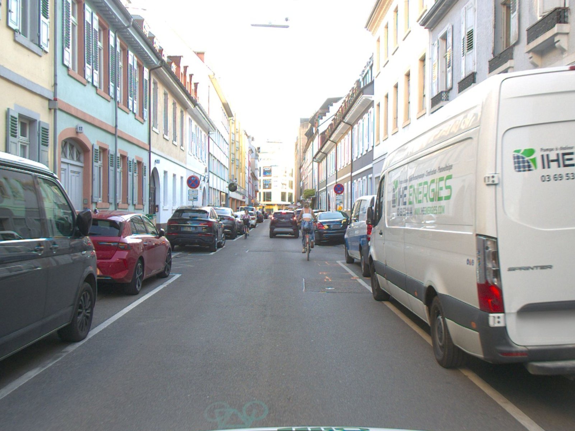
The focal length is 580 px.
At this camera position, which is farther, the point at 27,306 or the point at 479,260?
the point at 27,306

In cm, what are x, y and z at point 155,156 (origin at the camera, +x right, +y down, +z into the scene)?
(-632, -270, 2789)

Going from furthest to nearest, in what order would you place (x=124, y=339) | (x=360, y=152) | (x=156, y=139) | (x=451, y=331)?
1. (x=360, y=152)
2. (x=156, y=139)
3. (x=124, y=339)
4. (x=451, y=331)

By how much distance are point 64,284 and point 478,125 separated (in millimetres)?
4297

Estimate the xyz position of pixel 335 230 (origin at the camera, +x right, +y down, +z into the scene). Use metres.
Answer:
(2.17, 0.63, 26.09)

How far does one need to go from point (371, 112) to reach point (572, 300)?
3130 cm

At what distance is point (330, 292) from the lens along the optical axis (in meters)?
11.0

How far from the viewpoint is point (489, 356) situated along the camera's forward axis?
183 inches

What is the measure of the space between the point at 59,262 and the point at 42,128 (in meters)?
9.62

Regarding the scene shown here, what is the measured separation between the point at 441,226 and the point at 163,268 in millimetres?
8146

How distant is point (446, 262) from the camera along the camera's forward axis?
219 inches

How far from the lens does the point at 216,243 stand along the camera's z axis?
21.7 metres

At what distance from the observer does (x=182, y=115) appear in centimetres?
3649

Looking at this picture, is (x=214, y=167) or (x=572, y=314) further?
(x=214, y=167)

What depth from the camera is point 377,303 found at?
975 cm

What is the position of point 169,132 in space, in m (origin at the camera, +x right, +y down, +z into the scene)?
(-6.41, -4.31, 31.59)

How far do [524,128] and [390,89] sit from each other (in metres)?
25.8

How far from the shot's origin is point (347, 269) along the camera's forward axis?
15422 mm

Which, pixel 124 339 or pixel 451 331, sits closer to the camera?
pixel 451 331

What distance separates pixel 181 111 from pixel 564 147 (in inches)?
1305

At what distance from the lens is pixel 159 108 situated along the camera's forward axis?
28.9 metres

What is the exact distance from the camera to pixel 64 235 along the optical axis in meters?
6.19

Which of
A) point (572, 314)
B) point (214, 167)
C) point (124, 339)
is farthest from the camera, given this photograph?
point (214, 167)
